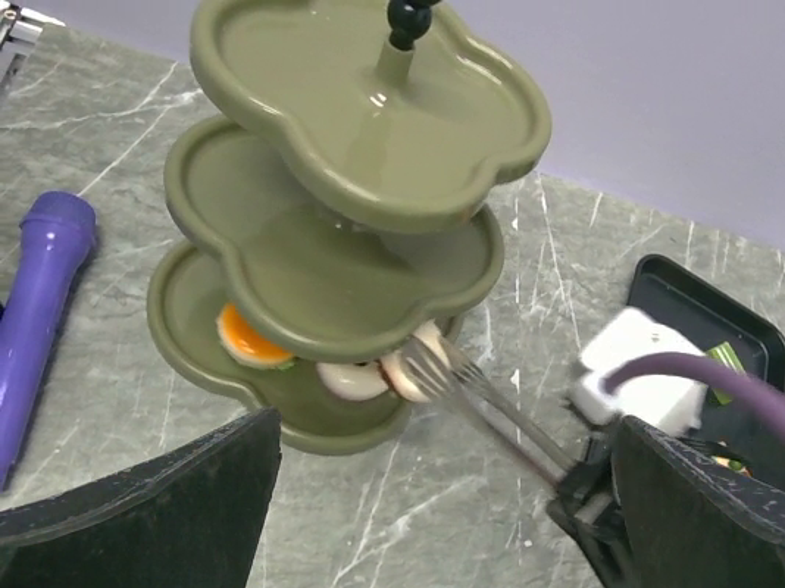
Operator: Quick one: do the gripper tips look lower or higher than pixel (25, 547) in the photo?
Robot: higher
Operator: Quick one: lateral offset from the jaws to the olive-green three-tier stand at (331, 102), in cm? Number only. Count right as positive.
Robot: -7.1
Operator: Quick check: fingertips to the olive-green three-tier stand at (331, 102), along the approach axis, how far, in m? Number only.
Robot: 0.220
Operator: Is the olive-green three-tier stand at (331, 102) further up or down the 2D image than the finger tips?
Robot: up
